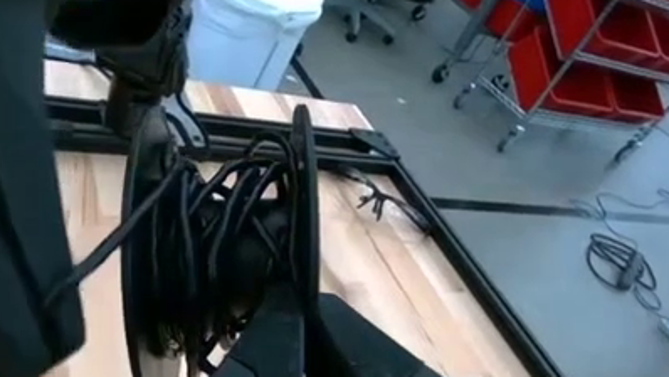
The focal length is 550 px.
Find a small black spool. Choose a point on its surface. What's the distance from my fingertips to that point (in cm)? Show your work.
Where the fingertips would meet: pixel (309, 312), depth ≈ 10.9 cm
Small black spool: pixel (266, 256), depth ≈ 11.8 cm
Ahead = object depth − fingertip depth = 11.8 − 10.9 = 0.9 cm
Right of the fingertips ≈ -0.8 cm
Down from the fingertips ≈ -1.1 cm
Distance = √(ahead² + right² + down²) = √(0.9² + (-0.8)² + (-1.1)²) = 1.6 cm
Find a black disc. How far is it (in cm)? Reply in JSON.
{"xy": [155, 361], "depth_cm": 11.6}
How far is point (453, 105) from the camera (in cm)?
326.0
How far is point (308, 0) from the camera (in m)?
1.747
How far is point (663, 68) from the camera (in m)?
2.978
